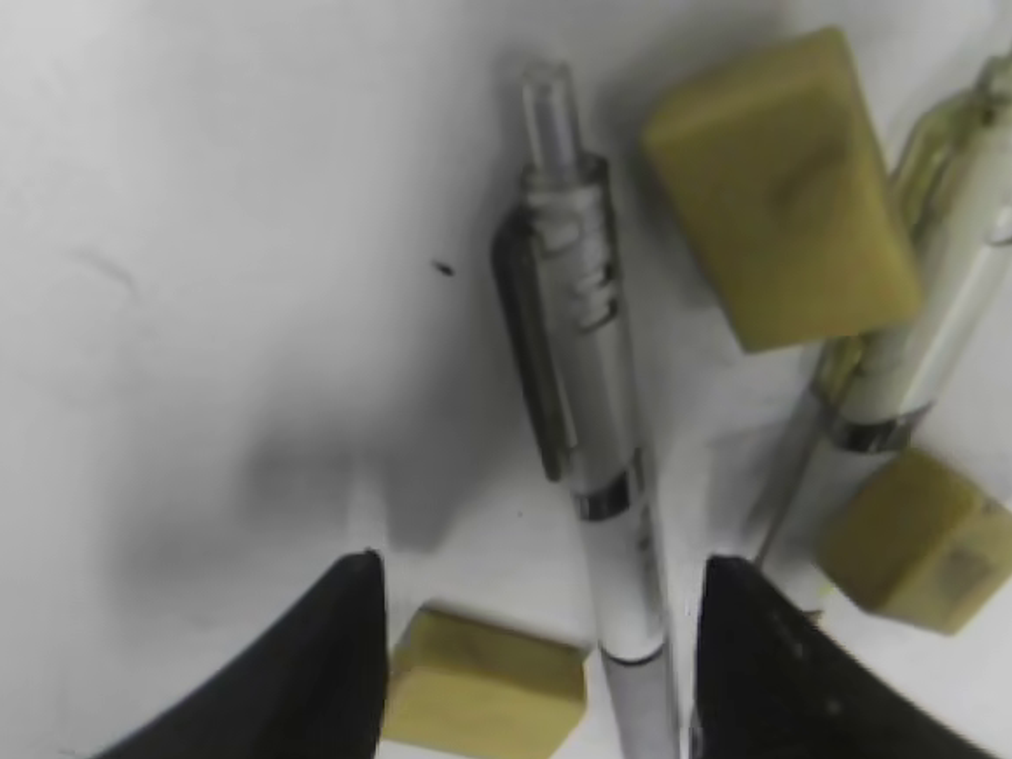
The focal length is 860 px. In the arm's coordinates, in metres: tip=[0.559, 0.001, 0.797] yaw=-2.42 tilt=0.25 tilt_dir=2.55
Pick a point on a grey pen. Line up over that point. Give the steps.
Grey pen: at (603, 473)
Where the gripper would land: (531, 519)
Error right in the image: about 0.010 m
Error up in the image: about 0.016 m
Image right, in the arm's axes = (cos(yaw), sin(yaw)) = (cos(-2.42), sin(-2.42)) = (-0.751, -0.661)
Image up, in the arm's axes = (-sin(yaw), cos(yaw)) = (0.661, -0.751)
Move = error right * image right + error up * image up = 0.010 * (-0.751, -0.661) + 0.016 * (0.661, -0.751) = (0.003, -0.019) m
Target = tip + move = (0.559, 0.001) + (0.003, -0.019) = (0.562, -0.018) m
Length of the move = sqrt(0.003^2 + (-0.019)^2) = 0.019 m
Already lined up (within 0.02 m)? 0.019 < 0.02, so yes
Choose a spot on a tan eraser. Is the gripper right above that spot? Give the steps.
Tan eraser: at (483, 686)
Where the gripper would land: (531, 519)
Error right in the image: about -0.008 m
Error up in the image: about -0.029 m
Image right, in the arm's axes = (cos(yaw), sin(yaw)) = (cos(-2.42), sin(-2.42)) = (-0.751, -0.661)
Image up, in the arm's axes = (-sin(yaw), cos(yaw)) = (0.661, -0.751)
Move = error right * image right + error up * image up = -0.008 * (-0.751, -0.661) + (-0.029) * (0.661, -0.751) = (-0.013, 0.027) m
Target = tip + move = (0.559, 0.001) + (-0.013, 0.027) = (0.546, 0.028) m
Length of the move = sqrt((-0.013)^2 + 0.027^2) = 0.030 m
Lined up (within 0.02 m)? 0.030 >= 0.02, so no
